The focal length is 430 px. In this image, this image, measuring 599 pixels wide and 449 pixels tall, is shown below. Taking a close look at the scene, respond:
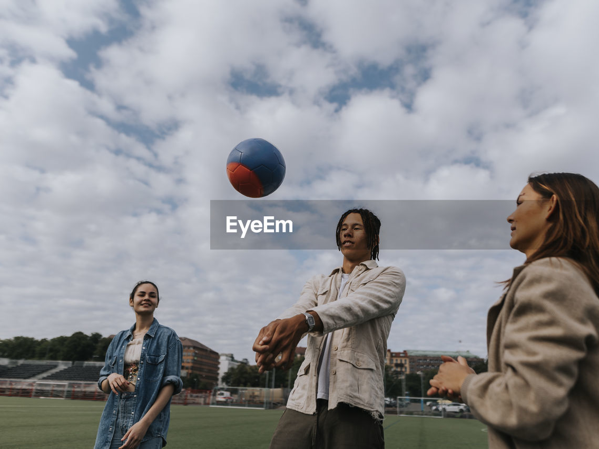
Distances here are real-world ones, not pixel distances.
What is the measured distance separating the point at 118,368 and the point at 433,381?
284cm

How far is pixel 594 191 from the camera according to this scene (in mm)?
1624

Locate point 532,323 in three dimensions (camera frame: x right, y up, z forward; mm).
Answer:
(721, -306, 1310)

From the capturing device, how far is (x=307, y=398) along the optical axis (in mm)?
2359

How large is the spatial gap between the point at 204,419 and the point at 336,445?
18.9 m

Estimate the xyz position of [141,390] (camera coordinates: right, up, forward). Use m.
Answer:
(-1.23, -1.31, 3.41)

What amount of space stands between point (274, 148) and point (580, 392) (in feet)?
11.8

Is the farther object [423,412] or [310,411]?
[423,412]

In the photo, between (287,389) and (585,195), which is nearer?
(585,195)

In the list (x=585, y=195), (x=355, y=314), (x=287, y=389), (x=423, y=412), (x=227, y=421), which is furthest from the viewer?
(x=287, y=389)

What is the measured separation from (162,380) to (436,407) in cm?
4519

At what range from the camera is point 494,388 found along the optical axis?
137 cm

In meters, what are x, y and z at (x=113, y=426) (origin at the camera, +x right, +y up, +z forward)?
(-1.40, -1.52, 3.29)

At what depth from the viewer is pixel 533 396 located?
1246mm

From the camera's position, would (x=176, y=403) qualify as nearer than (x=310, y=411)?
No

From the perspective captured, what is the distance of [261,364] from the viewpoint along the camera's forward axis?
1.87m

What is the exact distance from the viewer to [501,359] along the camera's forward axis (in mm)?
1487

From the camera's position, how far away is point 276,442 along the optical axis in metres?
2.34

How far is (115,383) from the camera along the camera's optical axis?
128 inches

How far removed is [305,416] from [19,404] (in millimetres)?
24552

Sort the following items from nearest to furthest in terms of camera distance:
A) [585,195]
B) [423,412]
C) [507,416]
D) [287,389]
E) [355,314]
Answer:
1. [507,416]
2. [585,195]
3. [355,314]
4. [423,412]
5. [287,389]

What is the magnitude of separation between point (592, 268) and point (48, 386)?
4587cm

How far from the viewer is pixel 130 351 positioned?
368cm
